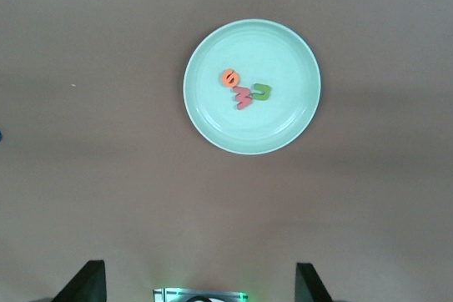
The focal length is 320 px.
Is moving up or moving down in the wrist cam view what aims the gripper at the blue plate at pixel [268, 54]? up
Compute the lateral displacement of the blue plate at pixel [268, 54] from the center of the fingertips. right by 7.6 cm
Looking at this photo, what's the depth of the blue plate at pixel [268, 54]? 46.2 cm
